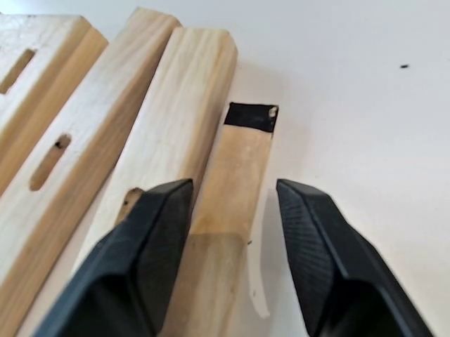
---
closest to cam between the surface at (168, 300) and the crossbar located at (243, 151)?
surface at (168, 300)
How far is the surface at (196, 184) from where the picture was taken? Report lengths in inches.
4.4
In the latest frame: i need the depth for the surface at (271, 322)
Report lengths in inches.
3.5
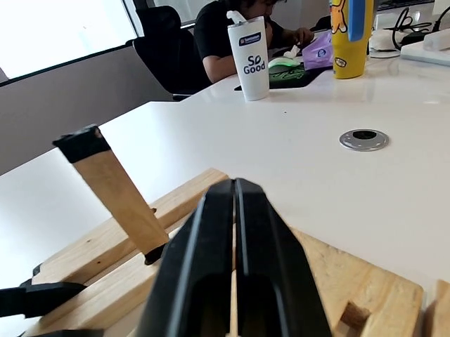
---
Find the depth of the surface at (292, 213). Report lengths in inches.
8.0
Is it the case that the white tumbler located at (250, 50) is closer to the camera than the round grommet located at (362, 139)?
no
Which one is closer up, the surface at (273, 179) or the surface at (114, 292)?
surface at (114, 292)
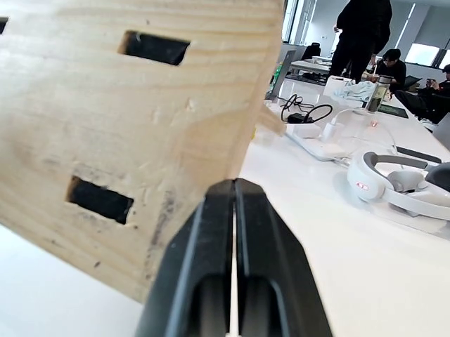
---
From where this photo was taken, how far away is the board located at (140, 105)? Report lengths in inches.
4.4
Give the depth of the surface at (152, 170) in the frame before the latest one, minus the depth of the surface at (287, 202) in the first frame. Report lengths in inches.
10.3
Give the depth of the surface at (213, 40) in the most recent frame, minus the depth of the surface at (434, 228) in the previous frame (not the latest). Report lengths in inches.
-1.7
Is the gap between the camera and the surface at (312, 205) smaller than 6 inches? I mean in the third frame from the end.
yes
